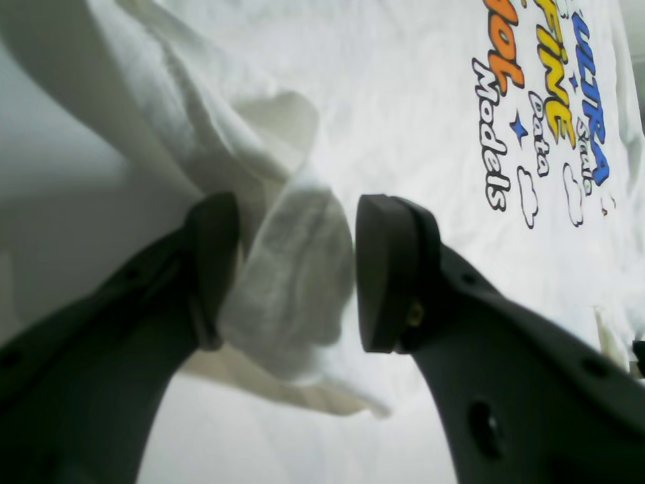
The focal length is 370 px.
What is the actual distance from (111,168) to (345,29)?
4.81 inches

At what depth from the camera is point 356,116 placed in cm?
16.6

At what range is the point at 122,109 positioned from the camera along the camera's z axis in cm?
10.5

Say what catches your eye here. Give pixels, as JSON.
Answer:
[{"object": "shirt", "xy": [295, 281]}]

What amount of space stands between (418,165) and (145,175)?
0.14 metres

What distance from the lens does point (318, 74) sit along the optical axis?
0.15m

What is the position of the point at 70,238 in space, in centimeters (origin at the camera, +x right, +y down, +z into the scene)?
(-6.8, -0.1, 9.5)

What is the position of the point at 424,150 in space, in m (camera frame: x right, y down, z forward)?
(0.053, -0.048, 0.197)

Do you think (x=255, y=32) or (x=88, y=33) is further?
(x=255, y=32)

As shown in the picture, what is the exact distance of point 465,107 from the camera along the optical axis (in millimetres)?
225

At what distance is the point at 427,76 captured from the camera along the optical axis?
0.665 feet

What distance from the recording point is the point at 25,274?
8.8cm

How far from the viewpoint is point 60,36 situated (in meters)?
0.10

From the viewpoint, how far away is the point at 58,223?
0.306 ft

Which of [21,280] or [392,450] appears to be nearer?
[21,280]

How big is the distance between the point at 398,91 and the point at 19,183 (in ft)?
0.54

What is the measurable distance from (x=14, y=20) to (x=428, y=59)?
0.604ft
